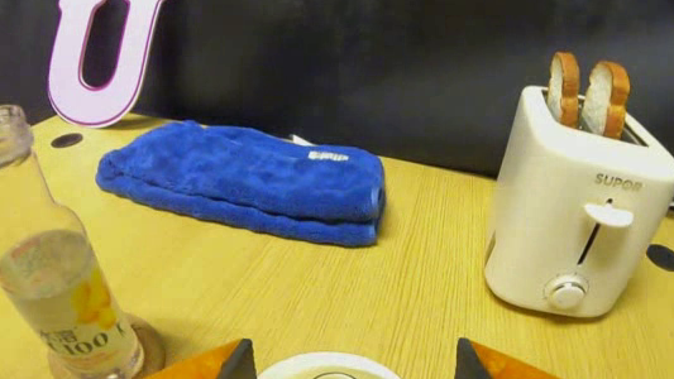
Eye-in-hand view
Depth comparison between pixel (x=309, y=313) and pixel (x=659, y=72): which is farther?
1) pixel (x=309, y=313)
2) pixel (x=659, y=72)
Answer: 2)
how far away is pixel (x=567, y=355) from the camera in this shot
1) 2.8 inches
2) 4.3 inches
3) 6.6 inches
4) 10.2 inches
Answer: 4)
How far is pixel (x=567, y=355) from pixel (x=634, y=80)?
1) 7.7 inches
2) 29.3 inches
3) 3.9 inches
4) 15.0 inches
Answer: 4)
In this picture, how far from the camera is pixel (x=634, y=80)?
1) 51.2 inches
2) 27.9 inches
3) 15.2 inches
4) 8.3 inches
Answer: 3)
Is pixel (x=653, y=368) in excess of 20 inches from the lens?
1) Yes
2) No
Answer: 2)
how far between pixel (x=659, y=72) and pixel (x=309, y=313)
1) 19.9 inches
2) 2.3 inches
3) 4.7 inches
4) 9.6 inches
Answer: 1)
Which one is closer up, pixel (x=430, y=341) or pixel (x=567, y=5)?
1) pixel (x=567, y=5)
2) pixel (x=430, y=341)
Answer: 2)
